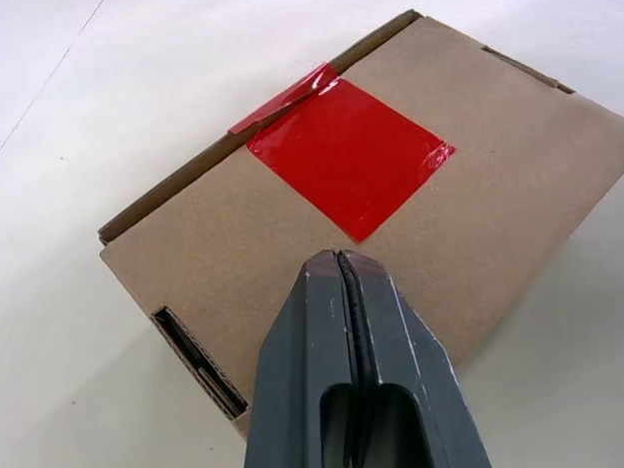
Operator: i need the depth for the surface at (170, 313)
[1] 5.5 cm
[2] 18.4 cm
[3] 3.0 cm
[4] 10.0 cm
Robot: [4] 10.0 cm
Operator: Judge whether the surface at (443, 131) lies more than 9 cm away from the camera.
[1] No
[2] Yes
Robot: [2] Yes
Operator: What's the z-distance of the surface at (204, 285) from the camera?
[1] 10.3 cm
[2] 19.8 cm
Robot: [1] 10.3 cm
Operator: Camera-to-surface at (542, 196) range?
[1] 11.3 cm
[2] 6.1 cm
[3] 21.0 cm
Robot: [1] 11.3 cm
